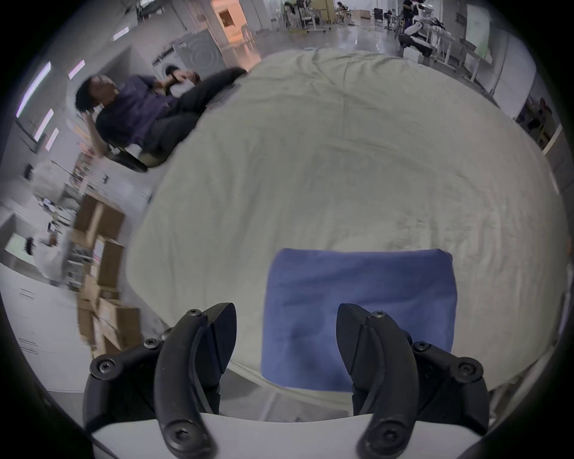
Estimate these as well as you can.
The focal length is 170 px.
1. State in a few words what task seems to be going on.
Folding or handling a piece of fabric
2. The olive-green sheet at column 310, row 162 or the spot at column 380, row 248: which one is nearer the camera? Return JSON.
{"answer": "spot at column 380, row 248"}
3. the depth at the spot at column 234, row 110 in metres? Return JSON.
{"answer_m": 0.417}
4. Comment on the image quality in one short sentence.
The wide-angle view is distorted, with dark corners and a slightly soft, dim look.
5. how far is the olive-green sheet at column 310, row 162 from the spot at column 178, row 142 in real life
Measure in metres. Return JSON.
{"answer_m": 0.444}
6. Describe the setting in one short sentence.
A large cloth-covered table stands in an indoor workspace with people and cardboard boxes in the background.
